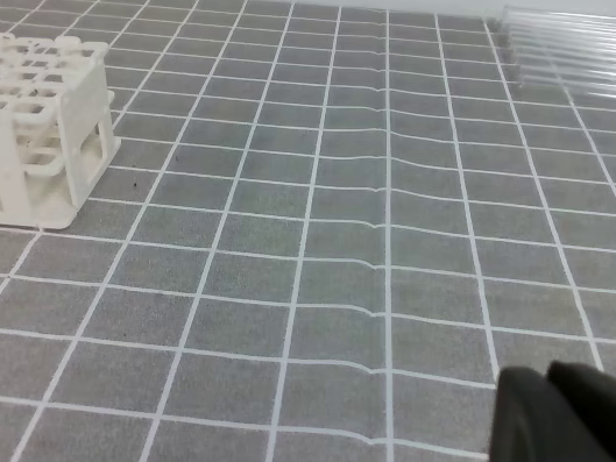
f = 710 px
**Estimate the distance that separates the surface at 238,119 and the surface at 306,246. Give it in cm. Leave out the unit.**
15.6

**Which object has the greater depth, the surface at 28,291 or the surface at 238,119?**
surface at 238,119

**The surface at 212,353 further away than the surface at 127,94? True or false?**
false

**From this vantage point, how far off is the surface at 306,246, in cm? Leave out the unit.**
38.2

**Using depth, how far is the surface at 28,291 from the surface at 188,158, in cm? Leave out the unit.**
15.0

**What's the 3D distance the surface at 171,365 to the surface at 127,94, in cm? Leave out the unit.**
28.2

